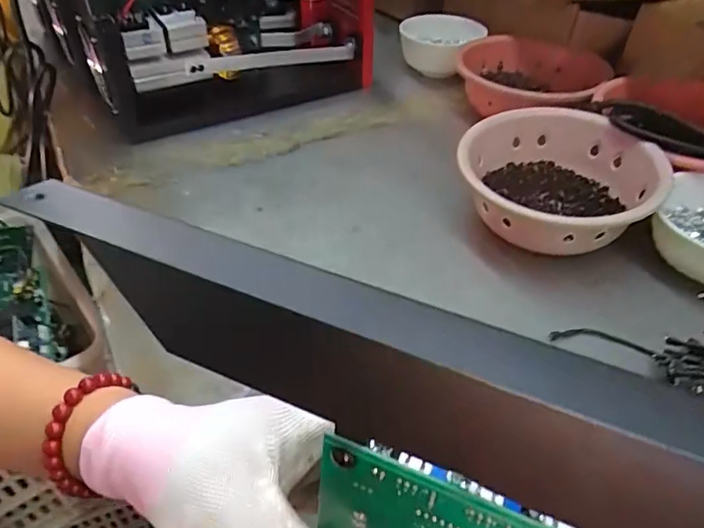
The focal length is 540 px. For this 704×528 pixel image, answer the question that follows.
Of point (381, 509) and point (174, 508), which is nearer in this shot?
point (381, 509)

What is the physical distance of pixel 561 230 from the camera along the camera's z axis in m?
0.447

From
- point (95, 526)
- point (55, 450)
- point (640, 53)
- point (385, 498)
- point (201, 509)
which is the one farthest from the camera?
point (95, 526)

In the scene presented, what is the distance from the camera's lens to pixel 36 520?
2.418 feet

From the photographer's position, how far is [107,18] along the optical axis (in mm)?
587

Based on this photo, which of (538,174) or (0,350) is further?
(538,174)

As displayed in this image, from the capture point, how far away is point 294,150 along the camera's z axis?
0.619 meters

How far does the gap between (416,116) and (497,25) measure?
0.164m

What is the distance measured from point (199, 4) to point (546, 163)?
45.3cm

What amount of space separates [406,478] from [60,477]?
178mm

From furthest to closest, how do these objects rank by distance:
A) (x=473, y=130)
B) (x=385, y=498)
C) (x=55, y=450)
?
(x=473, y=130), (x=55, y=450), (x=385, y=498)

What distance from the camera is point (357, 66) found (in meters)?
0.746

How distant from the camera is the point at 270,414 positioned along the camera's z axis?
0.726 ft

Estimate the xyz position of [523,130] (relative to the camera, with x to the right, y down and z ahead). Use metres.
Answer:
(0.179, -0.138, 0.558)

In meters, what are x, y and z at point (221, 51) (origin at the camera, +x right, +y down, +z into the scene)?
(-0.168, -0.273, 0.691)

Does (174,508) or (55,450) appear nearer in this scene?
(174,508)

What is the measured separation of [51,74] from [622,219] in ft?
2.235

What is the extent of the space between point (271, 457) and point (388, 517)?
2.24 inches

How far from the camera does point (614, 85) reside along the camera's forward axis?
23.69 inches

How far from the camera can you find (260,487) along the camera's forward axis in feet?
0.668

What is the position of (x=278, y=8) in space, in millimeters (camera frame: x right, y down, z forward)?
(-108, -375, 788)

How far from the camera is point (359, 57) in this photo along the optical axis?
74.7 centimetres

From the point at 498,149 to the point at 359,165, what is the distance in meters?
0.149
